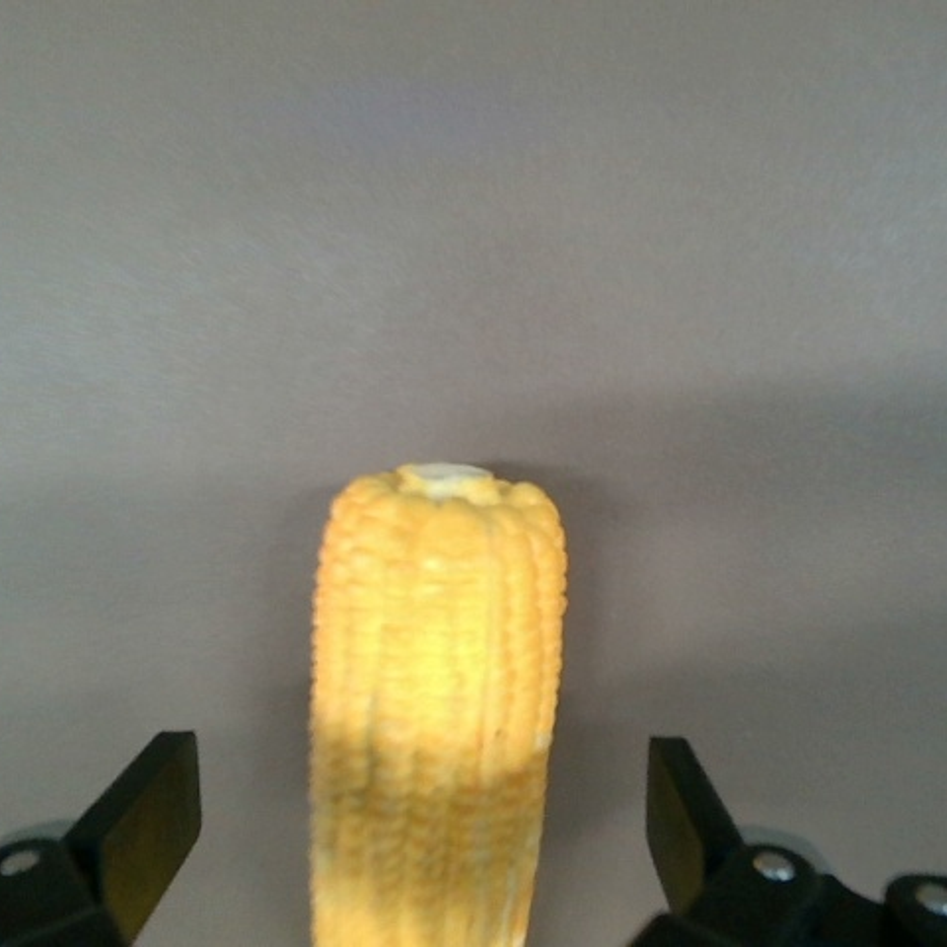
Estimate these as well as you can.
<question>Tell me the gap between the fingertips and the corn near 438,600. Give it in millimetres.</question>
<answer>approximately 50 mm</answer>
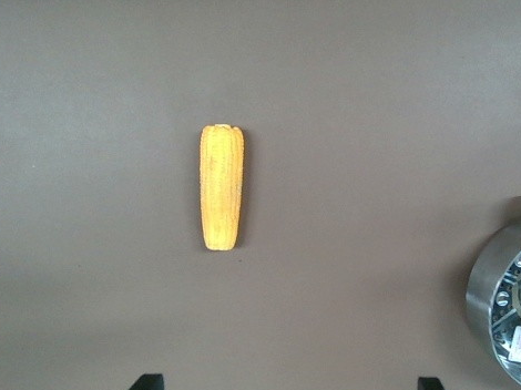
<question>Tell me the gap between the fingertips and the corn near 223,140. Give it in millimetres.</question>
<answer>approximately 385 mm</answer>
